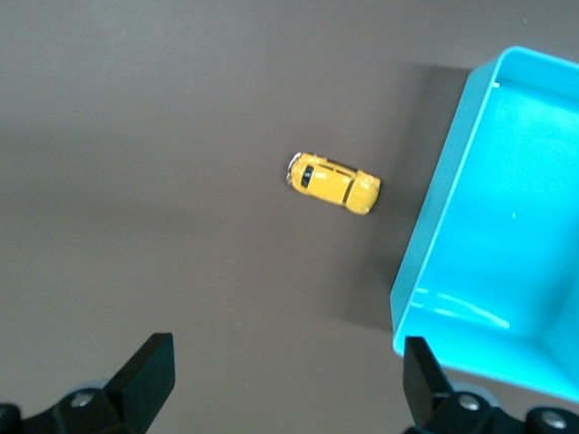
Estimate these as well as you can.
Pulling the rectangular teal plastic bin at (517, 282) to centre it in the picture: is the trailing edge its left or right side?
Right.
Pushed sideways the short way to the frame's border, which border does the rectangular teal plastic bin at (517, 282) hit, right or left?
Right.
